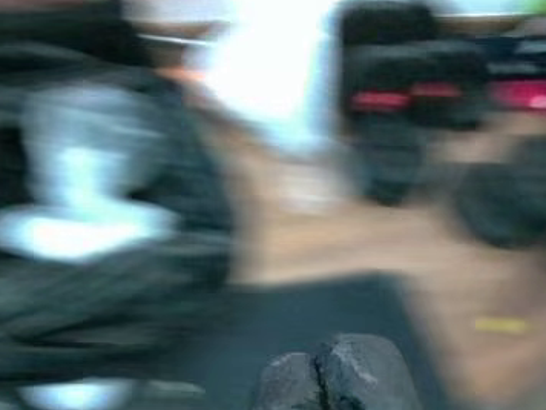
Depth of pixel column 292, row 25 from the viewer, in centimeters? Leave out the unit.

106.3

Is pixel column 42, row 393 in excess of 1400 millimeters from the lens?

nope

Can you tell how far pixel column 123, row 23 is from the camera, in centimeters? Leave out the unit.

83.1

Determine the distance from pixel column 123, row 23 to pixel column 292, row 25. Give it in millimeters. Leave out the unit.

330

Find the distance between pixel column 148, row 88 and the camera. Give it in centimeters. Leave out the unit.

76.7

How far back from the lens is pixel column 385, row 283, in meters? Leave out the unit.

0.958

